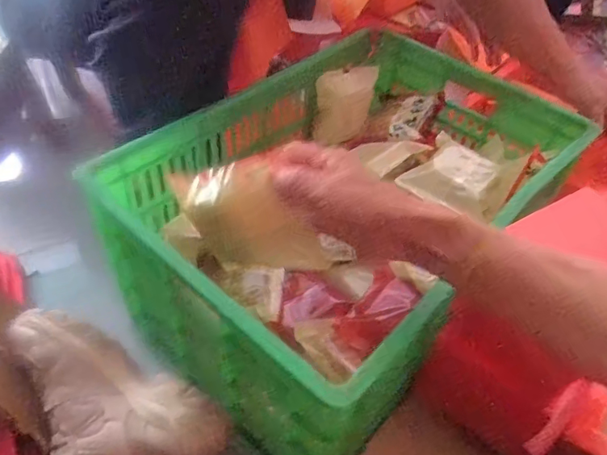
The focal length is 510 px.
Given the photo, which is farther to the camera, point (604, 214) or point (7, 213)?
point (7, 213)

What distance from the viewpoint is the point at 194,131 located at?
54.3 cm

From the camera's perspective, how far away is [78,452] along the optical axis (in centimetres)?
45.7

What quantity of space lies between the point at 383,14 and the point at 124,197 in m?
0.818

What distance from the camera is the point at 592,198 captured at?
0.813 meters

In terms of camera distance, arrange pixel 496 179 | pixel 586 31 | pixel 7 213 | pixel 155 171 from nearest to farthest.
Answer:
pixel 155 171, pixel 496 179, pixel 7 213, pixel 586 31

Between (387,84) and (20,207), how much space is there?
29.87 inches

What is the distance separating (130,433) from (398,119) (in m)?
0.496

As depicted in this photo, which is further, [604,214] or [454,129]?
[604,214]

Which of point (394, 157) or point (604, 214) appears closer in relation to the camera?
point (394, 157)

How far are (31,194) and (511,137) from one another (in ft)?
2.955

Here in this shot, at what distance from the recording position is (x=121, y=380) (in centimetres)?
50.5

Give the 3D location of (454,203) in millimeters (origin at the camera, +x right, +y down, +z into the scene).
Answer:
(168, -27, 570)

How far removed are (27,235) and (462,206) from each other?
2.890 ft

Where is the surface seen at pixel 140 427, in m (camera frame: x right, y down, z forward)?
(-0.152, 0.187, 0.477)

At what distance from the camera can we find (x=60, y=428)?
48.2cm

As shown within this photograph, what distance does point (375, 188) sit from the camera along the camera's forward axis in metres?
0.351

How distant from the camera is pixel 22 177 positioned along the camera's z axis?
1008mm

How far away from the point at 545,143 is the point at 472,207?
13.8cm

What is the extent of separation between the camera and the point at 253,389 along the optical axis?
44.9cm

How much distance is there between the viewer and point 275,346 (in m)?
0.354

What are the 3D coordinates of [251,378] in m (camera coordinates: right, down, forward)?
(-0.045, 0.131, 0.441)

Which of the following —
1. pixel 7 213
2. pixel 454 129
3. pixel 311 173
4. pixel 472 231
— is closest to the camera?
pixel 472 231
